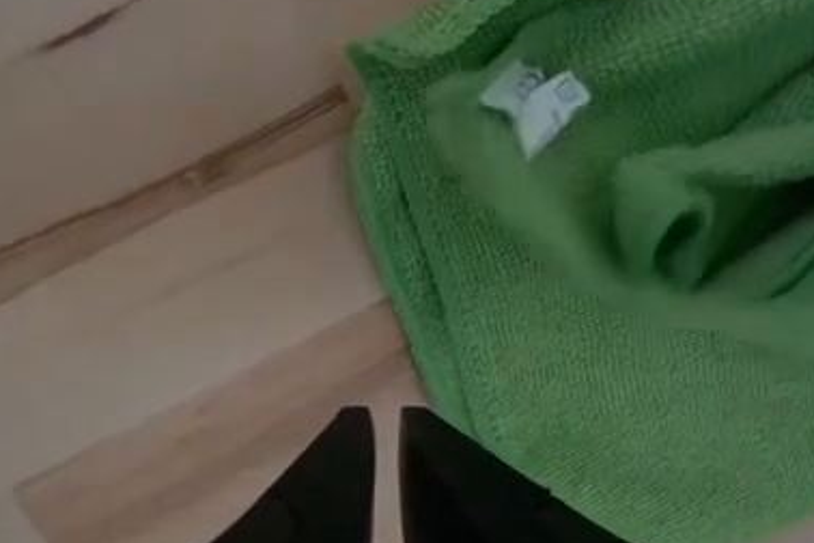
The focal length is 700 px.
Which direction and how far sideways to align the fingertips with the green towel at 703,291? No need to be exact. 9 centimeters to the right, approximately.
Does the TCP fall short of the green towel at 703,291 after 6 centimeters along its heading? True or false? True
